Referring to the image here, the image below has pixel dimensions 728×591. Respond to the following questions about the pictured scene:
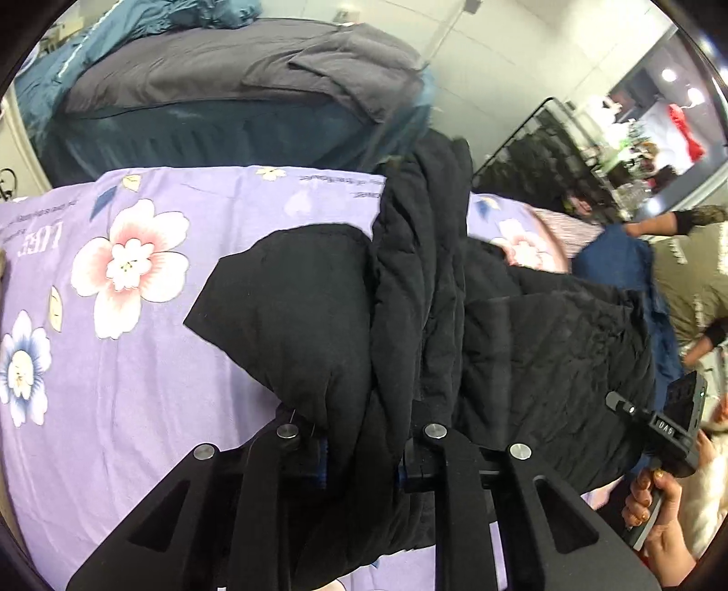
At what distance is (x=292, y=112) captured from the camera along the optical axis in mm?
467

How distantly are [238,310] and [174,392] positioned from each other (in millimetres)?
164

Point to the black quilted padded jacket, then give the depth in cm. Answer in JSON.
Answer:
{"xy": [409, 296], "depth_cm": 11.0}

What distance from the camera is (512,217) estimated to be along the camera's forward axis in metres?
0.444

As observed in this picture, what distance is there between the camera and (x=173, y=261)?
0.774 feet

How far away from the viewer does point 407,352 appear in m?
0.097

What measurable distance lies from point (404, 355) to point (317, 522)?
6.7 cm

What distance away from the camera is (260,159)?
60.1 centimetres

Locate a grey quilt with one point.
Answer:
[237,77]

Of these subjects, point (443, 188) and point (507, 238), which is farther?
point (507, 238)

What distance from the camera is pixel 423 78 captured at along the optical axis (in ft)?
1.586

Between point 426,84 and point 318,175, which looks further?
point 426,84

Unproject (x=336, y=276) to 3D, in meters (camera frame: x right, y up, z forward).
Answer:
(-0.011, 0.011, 0.111)

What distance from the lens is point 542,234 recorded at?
448 mm

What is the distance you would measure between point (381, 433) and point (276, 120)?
63.3 cm

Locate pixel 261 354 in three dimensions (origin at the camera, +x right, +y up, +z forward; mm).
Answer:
(-36, -18, 92)

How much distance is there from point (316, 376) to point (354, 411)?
16mm

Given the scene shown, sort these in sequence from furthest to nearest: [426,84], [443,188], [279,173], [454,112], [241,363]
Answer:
[454,112] > [426,84] > [279,173] > [443,188] > [241,363]

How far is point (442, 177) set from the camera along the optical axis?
0.433ft
